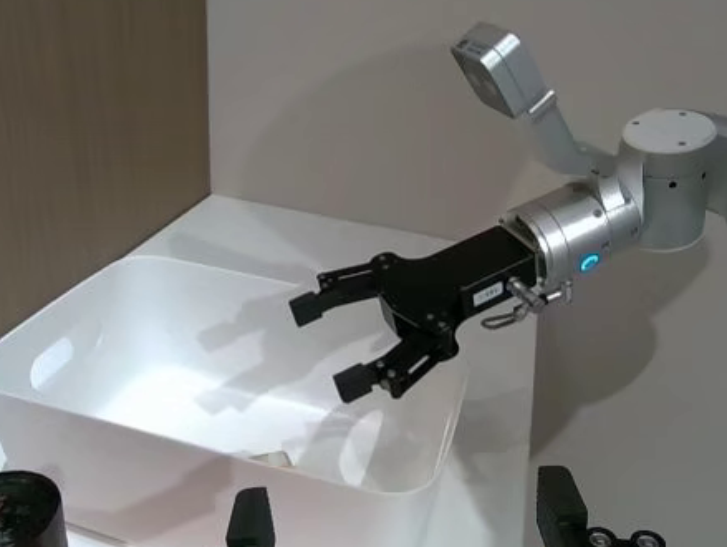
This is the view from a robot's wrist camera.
Give the depth of the spot at [451, 264] relative to the camera. (in inches)
16.3
Find the depth of the spot at [123, 237]. (in inches)
30.6
From the camera's point of view, is the spot at [534, 524] more than 30 inches away?
yes
Work out how far the spot at [375, 126] is from the camera's viewpoint. (in inches)
34.0
Is the spot at [221, 300] or the spot at [285, 128] the nearer one?
spot at [221, 300]
I want to know how far the spot at [479, 377] is from the camera. (in inches)
24.2
Could you tell me how far apart the spot at [451, 264] and the spot at [123, 237] really are, in inches?
19.6
Report the point-to-point distance between the spot at [479, 377] and the spot at [534, 524]. (in inches)
23.8
